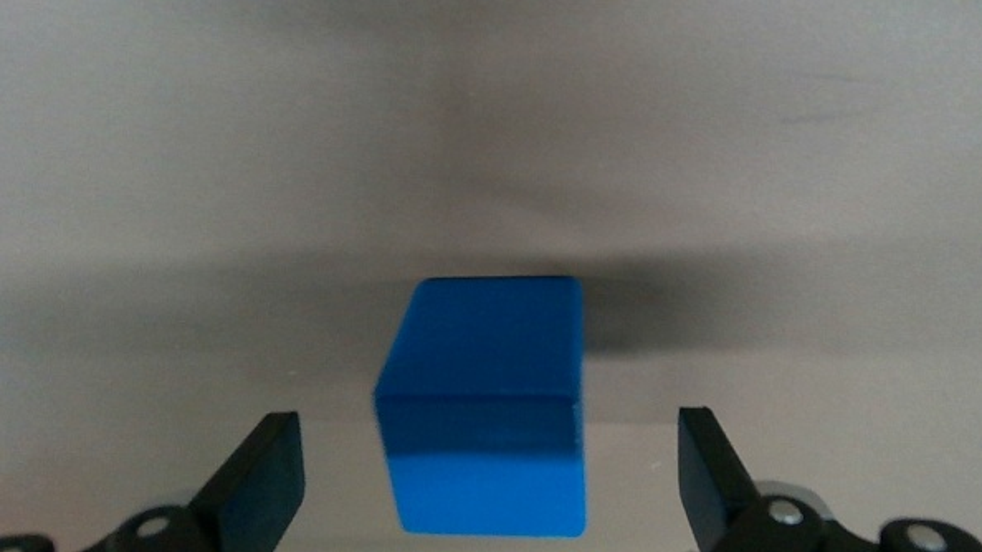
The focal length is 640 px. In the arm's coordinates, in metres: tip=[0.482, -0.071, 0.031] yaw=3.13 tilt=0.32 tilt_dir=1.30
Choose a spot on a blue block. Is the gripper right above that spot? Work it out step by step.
Blue block: at (480, 382)
Spot straight below the gripper: (491, 418)
Error right in the image ≈ -0.001 m
Error up in the image ≈ 0.017 m
Image right, in the arm's axes = (cos(yaw), sin(yaw)) = (cos(3.13), sin(3.13)) = (-1.000, 0.012)
Image up, in the arm's axes = (-sin(yaw), cos(yaw)) = (-0.012, -1.000)
Move = error right * image right + error up * image up = -0.001 * (-1.000, 0.012) + 0.017 * (-0.012, -1.000) = (0.001, -0.017) m
Goal = tip + move = (0.482, -0.071) + (0.001, -0.017) = (0.483, -0.088) m
Length of the move = sqrt(0.001^2 + (-0.017)^2) = 0.017 m
Lined up (within 0.02 m)? 0.017 < 0.02, so yes
